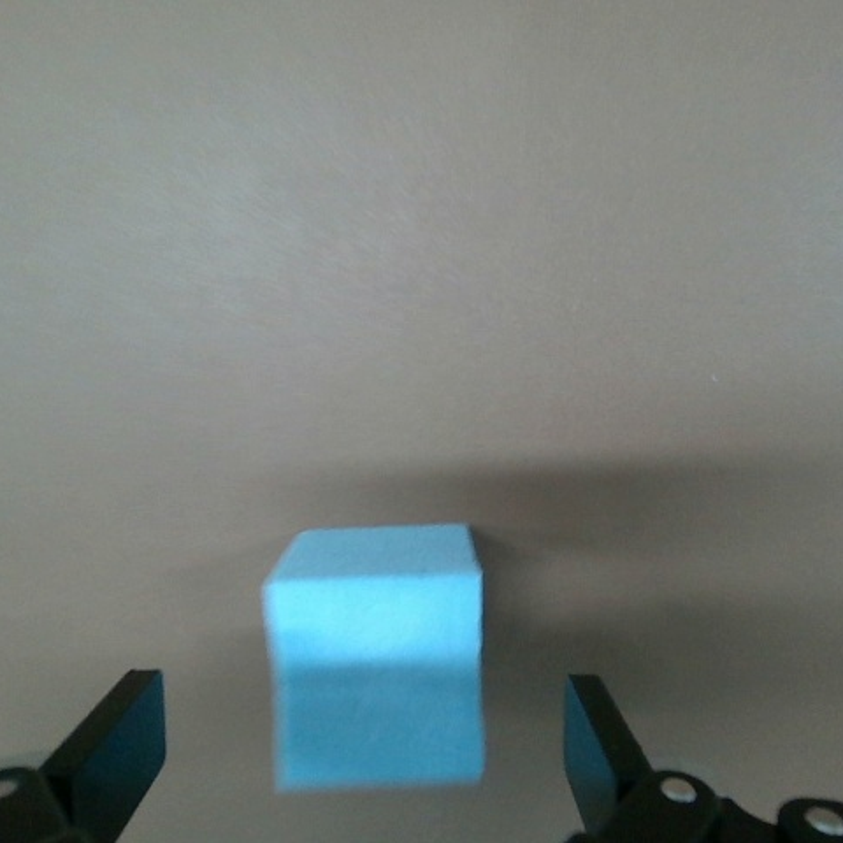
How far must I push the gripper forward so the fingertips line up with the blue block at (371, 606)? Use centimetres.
1.2 centimetres

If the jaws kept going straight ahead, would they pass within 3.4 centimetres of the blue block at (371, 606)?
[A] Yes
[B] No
A

